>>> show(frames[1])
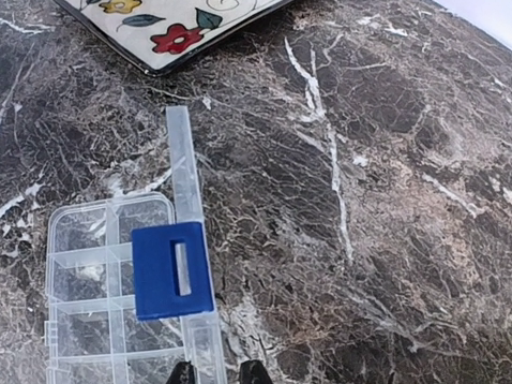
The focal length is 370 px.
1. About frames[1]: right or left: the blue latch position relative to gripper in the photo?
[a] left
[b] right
a
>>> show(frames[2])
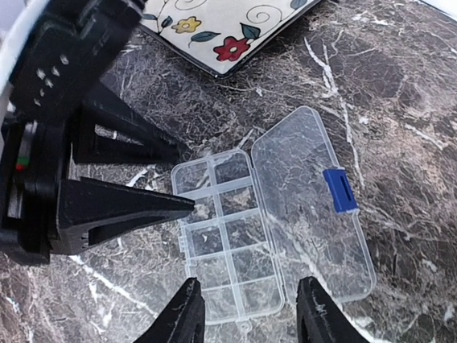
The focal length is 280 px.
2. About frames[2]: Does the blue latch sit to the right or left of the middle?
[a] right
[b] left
a
